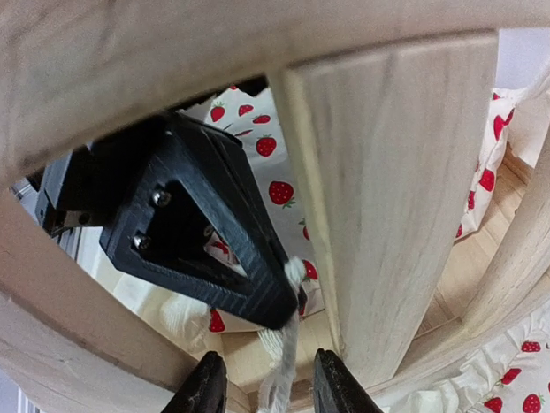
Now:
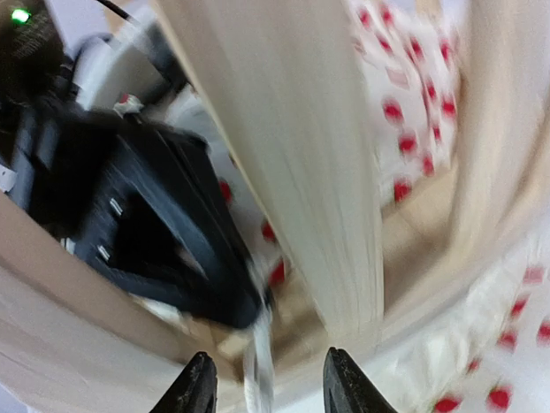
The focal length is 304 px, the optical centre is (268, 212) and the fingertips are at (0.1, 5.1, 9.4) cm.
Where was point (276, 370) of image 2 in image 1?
[291, 405]
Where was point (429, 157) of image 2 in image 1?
[459, 223]
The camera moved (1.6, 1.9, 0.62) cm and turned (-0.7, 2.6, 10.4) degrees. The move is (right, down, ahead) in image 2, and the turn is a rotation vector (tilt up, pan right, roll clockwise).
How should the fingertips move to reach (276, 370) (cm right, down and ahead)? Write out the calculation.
In image 1: (291, 405)
Lens distortion: too large to triangulate
Estimated depth ≈ 12.8 cm
Right of the camera ≈ 0.3 cm
Down from the camera ≈ 7.3 cm
From the fingertips = (right, down, depth) - fingertips = (0.3, 7.3, 12.8) - (0.1, 5.1, 9.4) = (0.2, 2.2, 3.4) cm
If I closed now, would that point be between the fingertips? no
